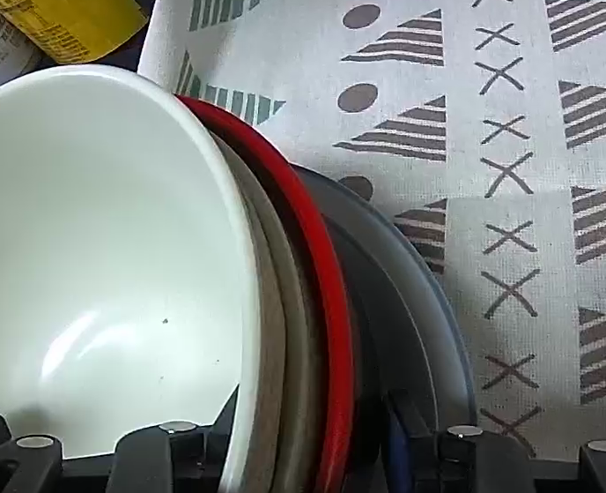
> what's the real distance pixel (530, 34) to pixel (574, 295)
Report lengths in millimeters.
109 mm
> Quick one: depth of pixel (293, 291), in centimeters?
11.5 cm
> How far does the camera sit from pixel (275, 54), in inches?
11.5 in
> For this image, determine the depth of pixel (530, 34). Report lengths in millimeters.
240 mm
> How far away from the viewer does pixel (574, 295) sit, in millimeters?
197 mm
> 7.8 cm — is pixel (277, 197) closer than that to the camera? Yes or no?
no
